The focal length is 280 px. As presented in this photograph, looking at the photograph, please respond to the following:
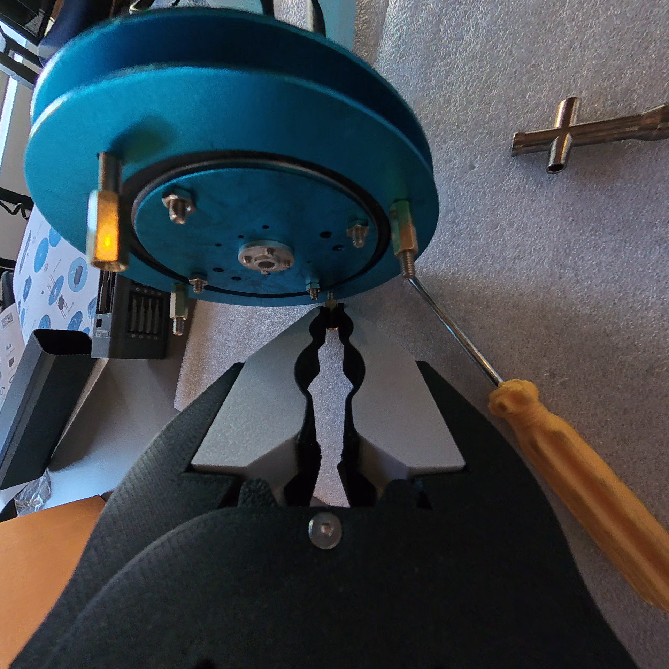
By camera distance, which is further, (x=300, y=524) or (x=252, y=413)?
(x=252, y=413)

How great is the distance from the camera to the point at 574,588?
1.82 inches

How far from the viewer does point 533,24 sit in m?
0.120

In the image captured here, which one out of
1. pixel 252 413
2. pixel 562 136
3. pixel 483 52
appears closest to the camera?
pixel 252 413

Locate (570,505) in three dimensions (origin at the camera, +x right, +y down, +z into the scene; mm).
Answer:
(76, 55, 90)

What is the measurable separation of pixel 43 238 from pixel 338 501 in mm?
485

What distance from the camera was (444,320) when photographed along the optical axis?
0.400 ft

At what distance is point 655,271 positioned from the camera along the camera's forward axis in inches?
3.74

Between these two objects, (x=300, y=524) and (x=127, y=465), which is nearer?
(x=300, y=524)

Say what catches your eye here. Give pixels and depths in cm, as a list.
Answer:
- small brass post (331, 304): 13.3 cm
- black case (145, 318): 22.0 cm
- yellow screwdriver (579, 489): 8.7 cm
- blue disc assembly (231, 152): 6.2 cm
- grey foam mat (543, 253): 11.1 cm

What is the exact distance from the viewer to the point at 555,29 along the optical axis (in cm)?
11.6

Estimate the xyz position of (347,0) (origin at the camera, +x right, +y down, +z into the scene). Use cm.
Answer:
(0.6, -13.9, 11.6)

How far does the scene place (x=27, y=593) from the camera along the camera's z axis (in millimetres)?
166

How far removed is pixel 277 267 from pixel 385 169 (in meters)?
0.048

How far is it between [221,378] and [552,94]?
0.555 ft

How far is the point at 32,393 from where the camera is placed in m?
0.264

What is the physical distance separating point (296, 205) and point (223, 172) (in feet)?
0.063

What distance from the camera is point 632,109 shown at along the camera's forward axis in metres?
0.102
